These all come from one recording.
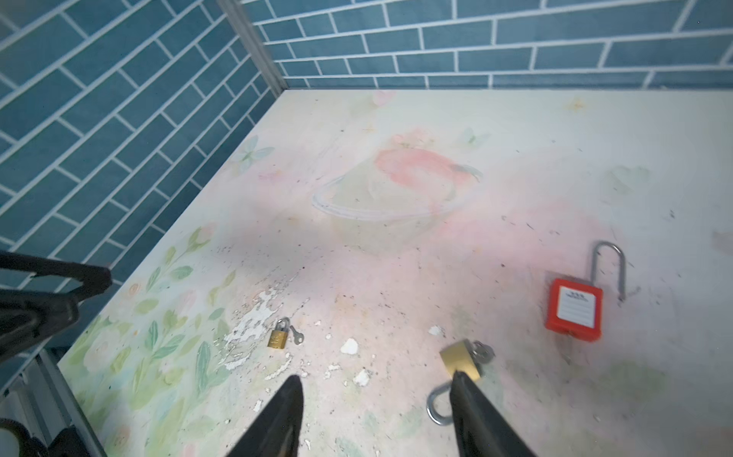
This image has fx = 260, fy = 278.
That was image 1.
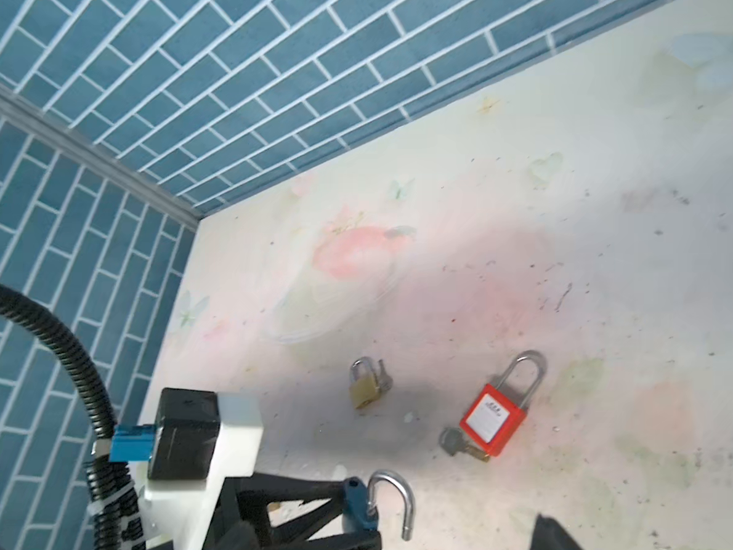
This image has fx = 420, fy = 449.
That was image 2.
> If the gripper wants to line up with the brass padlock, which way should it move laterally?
Left
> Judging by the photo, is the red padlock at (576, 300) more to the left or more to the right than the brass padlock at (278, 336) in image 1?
Right
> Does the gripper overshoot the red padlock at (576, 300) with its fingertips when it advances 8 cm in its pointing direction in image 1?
No
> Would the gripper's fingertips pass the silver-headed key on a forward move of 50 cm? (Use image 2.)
Yes
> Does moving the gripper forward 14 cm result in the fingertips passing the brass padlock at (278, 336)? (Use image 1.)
No
